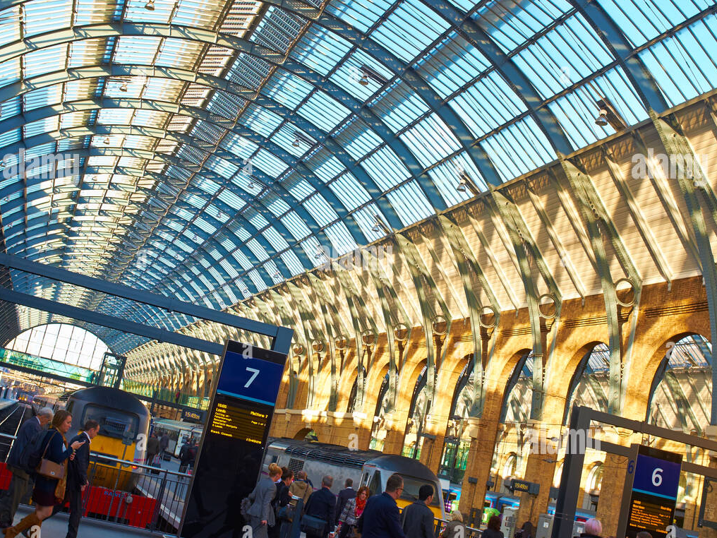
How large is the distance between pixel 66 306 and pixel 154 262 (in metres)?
63.8

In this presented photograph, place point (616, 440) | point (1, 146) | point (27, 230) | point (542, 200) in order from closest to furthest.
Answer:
point (616, 440)
point (542, 200)
point (1, 146)
point (27, 230)

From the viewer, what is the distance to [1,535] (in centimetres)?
1113

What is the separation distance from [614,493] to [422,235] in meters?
18.3

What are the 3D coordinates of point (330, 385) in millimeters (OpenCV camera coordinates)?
(-2002, 8397, 55075)

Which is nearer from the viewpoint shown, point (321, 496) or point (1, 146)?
point (321, 496)

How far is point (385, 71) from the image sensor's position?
32.6 meters

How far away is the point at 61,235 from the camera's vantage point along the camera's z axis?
227 feet

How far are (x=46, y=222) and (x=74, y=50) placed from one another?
30.5m

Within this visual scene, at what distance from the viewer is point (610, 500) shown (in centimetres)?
2508

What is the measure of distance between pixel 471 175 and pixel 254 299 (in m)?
35.4

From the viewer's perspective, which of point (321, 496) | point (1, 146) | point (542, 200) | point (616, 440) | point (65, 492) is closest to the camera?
point (65, 492)

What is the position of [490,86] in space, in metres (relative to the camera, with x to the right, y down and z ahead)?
(5.03, -6.92, 29.51)

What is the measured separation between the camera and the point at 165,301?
52.7 feet

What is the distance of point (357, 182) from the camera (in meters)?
41.8

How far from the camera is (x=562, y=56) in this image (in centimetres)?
2598

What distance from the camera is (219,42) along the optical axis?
104ft

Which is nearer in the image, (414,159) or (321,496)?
(321,496)

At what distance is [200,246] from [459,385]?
2437 centimetres

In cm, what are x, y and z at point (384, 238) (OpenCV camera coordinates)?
(144, -167, 4320)

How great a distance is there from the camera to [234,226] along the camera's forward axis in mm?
57070

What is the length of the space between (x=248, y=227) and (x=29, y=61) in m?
24.1

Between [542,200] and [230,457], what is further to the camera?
[542,200]
